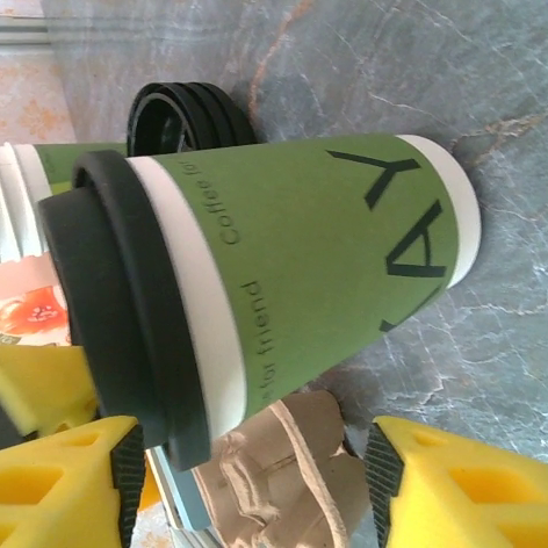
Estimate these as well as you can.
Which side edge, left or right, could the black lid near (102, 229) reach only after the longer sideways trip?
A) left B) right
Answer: B) right
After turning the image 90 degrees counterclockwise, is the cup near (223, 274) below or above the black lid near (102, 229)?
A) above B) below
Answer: A) above
